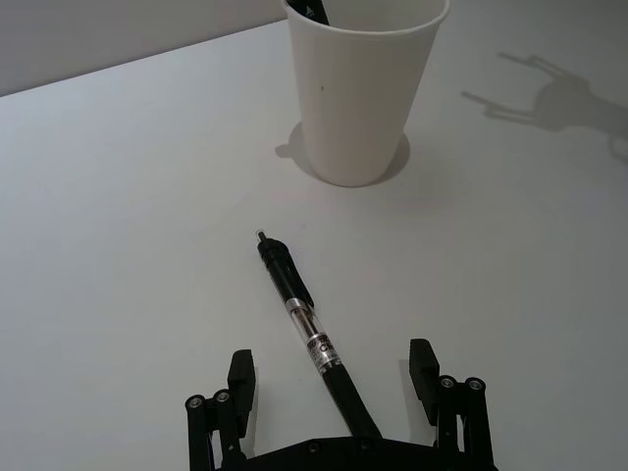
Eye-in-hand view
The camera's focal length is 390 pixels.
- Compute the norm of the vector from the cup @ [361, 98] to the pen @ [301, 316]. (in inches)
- It comes to 4.7 in.
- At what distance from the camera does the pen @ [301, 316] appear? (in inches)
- Estimated at 8.1 in.
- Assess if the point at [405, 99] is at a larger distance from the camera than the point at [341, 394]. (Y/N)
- Y
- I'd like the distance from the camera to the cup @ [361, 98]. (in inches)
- Looks like 8.1 in.
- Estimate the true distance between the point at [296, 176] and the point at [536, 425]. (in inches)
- roughly 8.1 in
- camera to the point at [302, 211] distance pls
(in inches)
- 10.2 in from the camera.
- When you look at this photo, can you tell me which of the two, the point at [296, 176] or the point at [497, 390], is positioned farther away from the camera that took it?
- Farther: the point at [296, 176]
